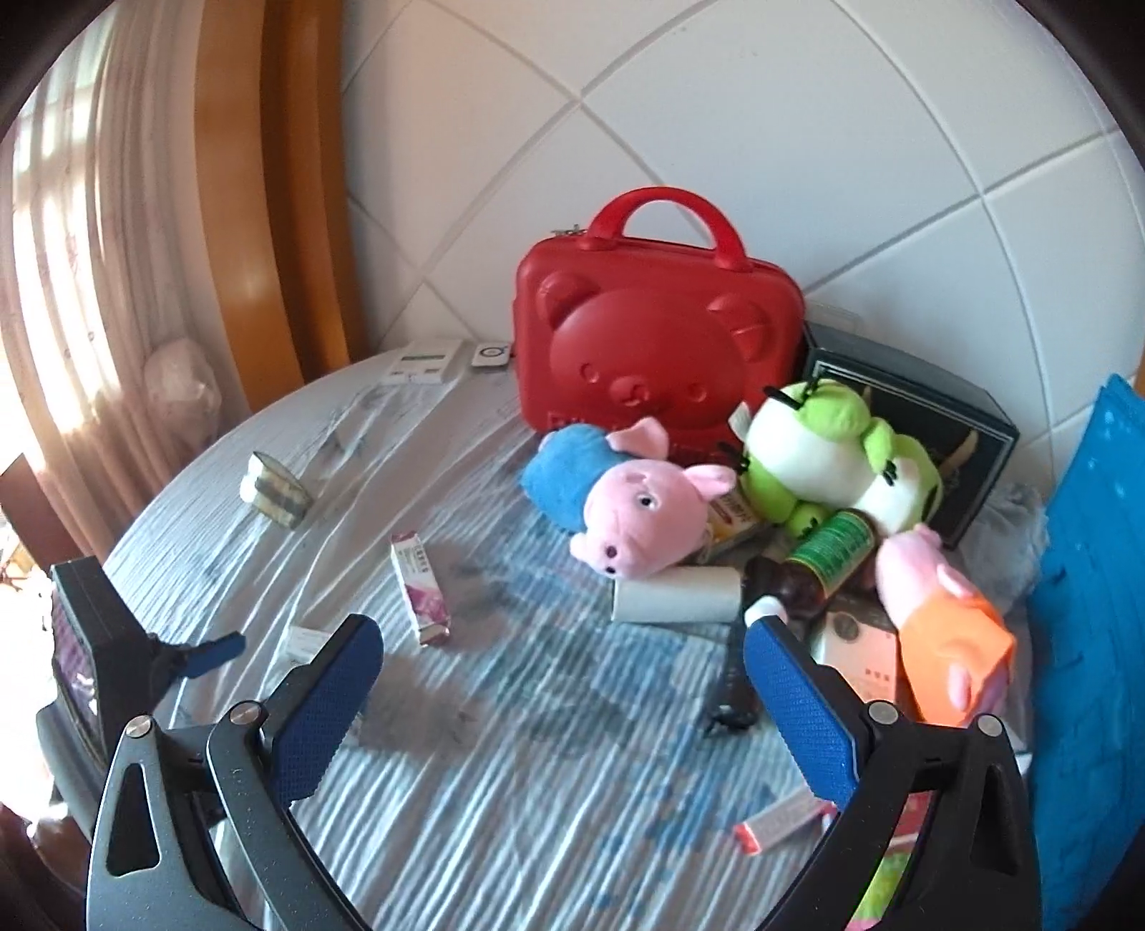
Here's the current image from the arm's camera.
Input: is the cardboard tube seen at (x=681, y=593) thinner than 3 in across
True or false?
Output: true
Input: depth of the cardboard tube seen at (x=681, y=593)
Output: ~31.9 cm
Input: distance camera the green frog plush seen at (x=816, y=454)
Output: ~31.6 cm
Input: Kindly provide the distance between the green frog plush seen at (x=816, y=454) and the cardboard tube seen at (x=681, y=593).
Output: ~15.8 cm
